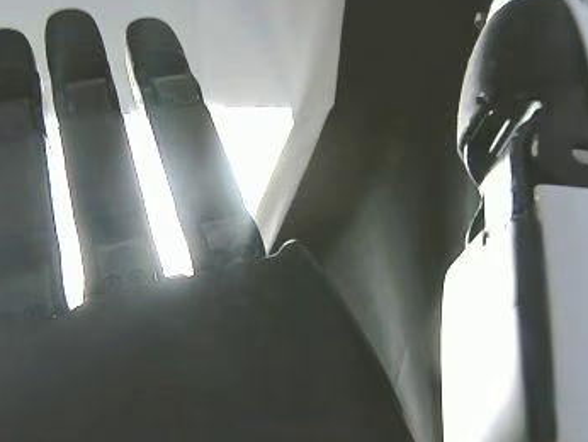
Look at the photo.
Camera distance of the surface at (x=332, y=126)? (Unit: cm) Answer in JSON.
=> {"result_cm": 58.7}
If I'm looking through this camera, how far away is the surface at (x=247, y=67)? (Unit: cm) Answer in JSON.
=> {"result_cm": 47.1}
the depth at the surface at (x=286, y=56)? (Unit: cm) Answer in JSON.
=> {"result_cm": 50.5}
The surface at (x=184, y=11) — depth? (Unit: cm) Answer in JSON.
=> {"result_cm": 40.9}
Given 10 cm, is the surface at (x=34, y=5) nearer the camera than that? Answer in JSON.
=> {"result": false}
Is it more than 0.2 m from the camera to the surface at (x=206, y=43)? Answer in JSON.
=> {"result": true}
